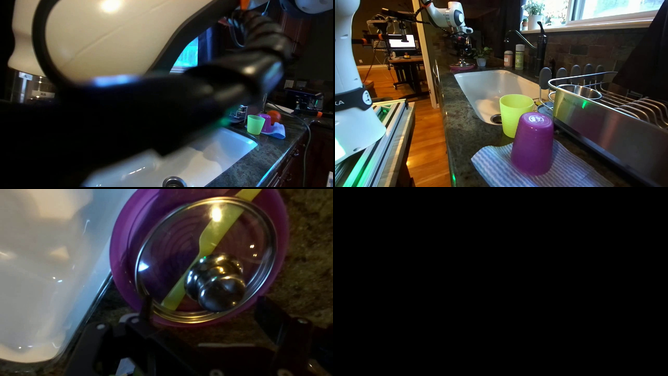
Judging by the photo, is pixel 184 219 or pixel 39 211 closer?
pixel 184 219

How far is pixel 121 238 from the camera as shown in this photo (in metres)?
0.188

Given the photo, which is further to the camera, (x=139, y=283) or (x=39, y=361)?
(x=39, y=361)

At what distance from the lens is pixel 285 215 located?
0.197 metres

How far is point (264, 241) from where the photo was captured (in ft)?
0.673

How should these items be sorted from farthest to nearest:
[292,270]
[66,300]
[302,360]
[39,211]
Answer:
1. [66,300]
2. [39,211]
3. [292,270]
4. [302,360]

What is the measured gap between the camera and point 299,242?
227mm

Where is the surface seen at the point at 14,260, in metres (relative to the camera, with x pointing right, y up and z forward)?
(-0.331, 0.050, 0.412)

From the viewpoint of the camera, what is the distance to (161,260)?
20.5 centimetres

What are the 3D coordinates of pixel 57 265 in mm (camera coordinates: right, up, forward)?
(-244, 40, 424)

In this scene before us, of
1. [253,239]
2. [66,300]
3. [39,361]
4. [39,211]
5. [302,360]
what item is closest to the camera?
[302,360]

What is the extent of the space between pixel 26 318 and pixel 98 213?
0.975ft

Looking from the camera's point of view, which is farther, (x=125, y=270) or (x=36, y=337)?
(x=36, y=337)

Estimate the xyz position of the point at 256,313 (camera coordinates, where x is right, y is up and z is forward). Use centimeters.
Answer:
(7.4, -2.6, 15.8)

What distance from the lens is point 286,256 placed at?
23.8 cm

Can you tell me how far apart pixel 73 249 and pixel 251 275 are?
0.363m

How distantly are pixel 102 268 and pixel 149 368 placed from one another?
182mm

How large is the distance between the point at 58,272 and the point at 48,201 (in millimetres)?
147

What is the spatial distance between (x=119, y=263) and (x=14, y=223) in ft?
1.098

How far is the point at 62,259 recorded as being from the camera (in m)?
0.421

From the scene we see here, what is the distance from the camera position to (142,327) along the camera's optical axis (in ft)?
0.355

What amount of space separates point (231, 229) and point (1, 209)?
437 millimetres

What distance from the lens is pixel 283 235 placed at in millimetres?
204
